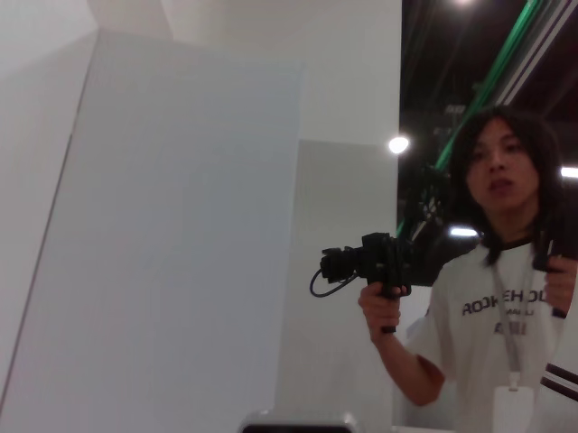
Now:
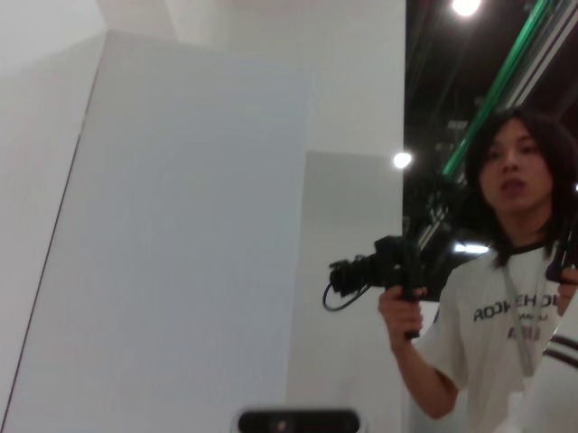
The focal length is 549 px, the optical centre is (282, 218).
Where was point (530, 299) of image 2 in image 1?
[517, 295]
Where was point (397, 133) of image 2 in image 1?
[392, 119]
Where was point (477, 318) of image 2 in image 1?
[465, 312]
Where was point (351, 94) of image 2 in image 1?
[346, 83]
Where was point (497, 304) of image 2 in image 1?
[484, 299]
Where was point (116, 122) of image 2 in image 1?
[107, 122]
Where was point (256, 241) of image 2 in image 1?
[247, 240]
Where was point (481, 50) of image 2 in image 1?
[479, 34]
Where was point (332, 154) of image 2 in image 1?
[327, 144]
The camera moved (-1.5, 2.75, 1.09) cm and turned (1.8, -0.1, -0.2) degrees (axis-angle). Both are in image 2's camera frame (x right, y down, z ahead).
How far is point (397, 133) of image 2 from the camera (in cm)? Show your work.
Same point in image 1: (392, 119)
Lens distortion: small
Corrected for the turn = (392, 119) rotated by (-1.8, 0.1, 0.2) degrees = (393, 137)
Disparity in x = 393 − 397 = -4 px, too small to triangulate
Depth ≈ 213.9 cm
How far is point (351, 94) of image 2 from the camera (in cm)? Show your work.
Same point in image 1: (346, 83)
Lens distortion: small
Corrected for the turn = (346, 83) rotated by (-1.8, 0.1, 0.2) degrees = (347, 101)
Disparity in y = 101 − 94 = 7 px, too small to triangulate
Depth ≈ 220.0 cm
